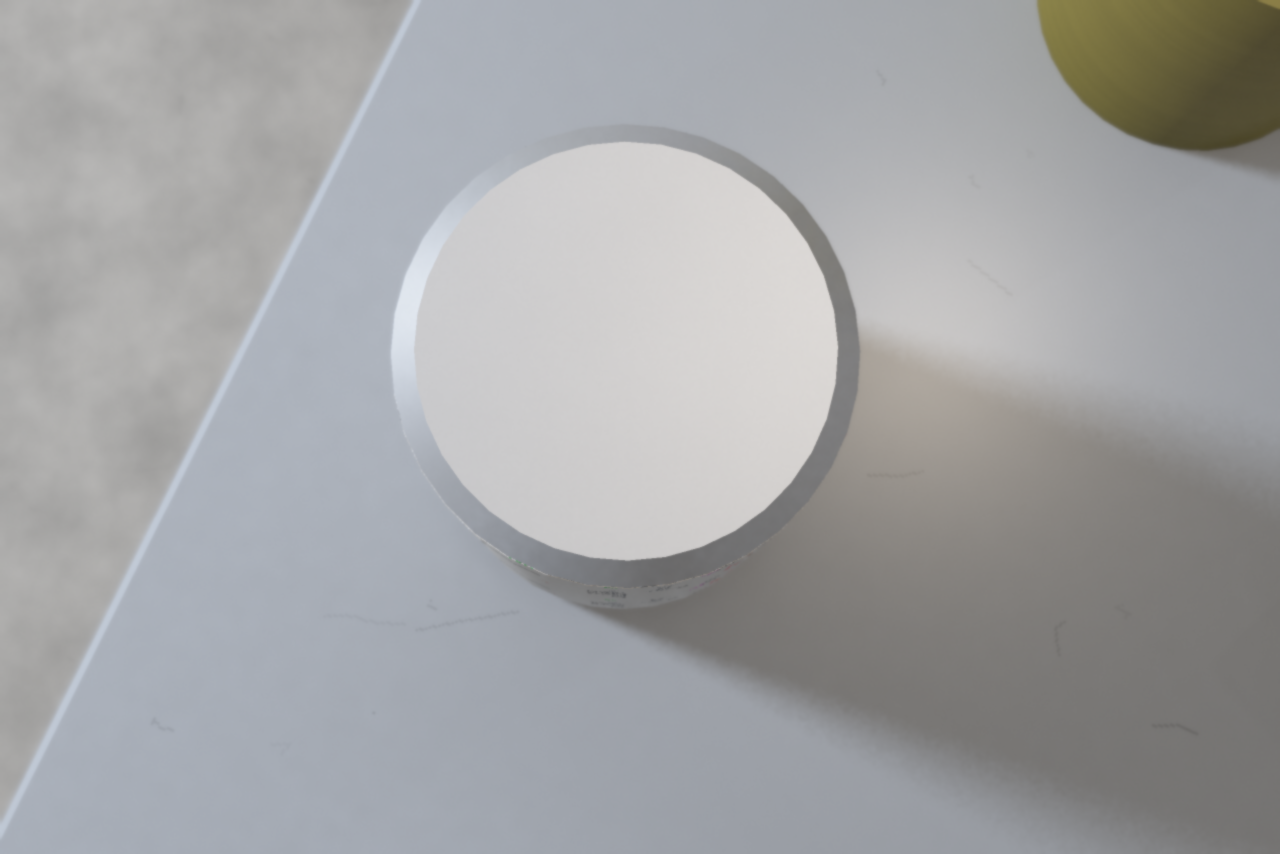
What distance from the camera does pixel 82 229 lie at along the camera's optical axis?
51.69 inches

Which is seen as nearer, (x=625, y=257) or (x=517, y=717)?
(x=625, y=257)

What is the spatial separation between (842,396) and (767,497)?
0.020 m

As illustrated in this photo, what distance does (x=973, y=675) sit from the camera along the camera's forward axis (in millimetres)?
412

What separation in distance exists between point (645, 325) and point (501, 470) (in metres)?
0.032

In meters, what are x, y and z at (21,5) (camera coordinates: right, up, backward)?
(-0.417, 0.284, -1.331)

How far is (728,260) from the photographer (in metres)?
0.310

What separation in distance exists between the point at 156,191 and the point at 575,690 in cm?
98.1

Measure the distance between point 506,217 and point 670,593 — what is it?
0.265 feet

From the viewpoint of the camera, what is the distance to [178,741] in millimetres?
407

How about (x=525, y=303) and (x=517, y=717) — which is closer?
(x=525, y=303)

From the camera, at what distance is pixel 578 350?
307 millimetres

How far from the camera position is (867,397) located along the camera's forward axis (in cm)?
41.8

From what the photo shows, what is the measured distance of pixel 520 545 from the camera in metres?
0.305

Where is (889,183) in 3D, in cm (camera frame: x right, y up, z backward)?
(5.4, 5.2, -42.4)

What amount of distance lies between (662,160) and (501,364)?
4.1 cm

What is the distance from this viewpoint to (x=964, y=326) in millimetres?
421

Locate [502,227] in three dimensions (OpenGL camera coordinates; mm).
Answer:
(-22, 31, -310)

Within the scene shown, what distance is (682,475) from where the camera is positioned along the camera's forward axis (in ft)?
1.001

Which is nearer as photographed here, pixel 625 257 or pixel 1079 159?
pixel 625 257
